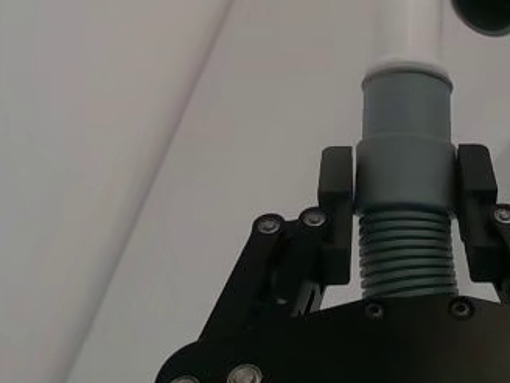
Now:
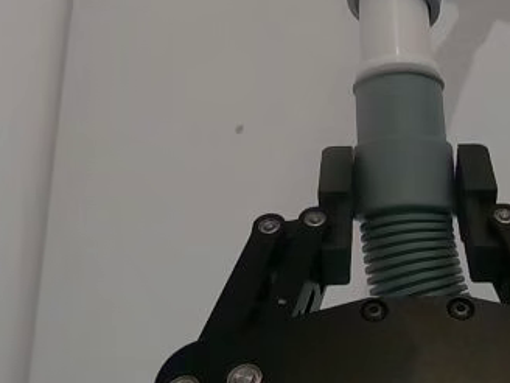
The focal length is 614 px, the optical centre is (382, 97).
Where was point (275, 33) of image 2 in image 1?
hidden
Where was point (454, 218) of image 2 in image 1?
on the gripper
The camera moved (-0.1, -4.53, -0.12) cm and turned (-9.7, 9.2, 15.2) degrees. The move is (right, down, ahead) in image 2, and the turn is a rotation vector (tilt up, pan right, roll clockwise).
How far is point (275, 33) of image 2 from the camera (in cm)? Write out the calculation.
Match in image 1: hidden, so can't triangulate
Depth by eye: about 39.4 cm
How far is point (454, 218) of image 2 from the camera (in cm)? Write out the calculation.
Match in image 1: it moves with the camera, so can't triangulate
Depth by eye: about 14.9 cm
